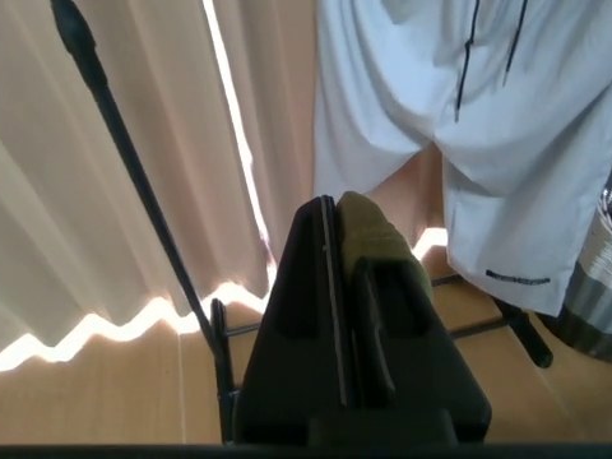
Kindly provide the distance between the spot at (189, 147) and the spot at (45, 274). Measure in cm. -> About 54.3 cm.
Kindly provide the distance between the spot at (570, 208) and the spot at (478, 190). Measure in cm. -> About 15.8 cm.
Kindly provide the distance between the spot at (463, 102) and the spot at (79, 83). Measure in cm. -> About 63.4 cm.
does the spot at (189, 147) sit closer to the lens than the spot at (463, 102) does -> No.
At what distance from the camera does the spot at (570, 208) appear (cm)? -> About 62.6 cm.
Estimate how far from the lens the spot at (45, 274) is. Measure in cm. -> About 105.6 cm.
